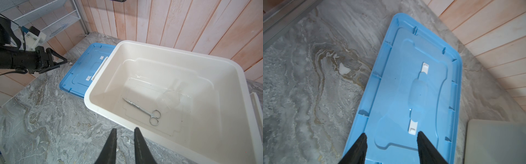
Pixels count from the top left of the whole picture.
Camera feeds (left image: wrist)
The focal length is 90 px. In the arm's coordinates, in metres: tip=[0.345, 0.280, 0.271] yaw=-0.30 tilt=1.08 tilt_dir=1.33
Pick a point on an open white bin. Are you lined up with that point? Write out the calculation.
Open white bin: at (99, 79)
Spot straight below the gripper: (133, 143)
Error right in the image ≈ -0.074 m
Error up in the image ≈ 0.132 m
Image right, in the arm's axes = (cos(yaw), sin(yaw)) = (cos(-0.30), sin(-0.30)) = (0.955, -0.296)
Image up, in the arm's axes = (-sin(yaw), cos(yaw)) = (0.296, 0.955)
Move = error right · image right + error up · image up = -0.074 · (0.955, -0.296) + 0.132 · (0.296, 0.955) = (-0.032, 0.148) m
New position = tip + move = (0.345, 0.280) + (-0.032, 0.148) = (0.313, 0.428) m
Length of the move = √((-0.032)² + 0.148²) = 0.151 m
Lined up (within 0.02 m)? 0.151 ≥ 0.02, so no
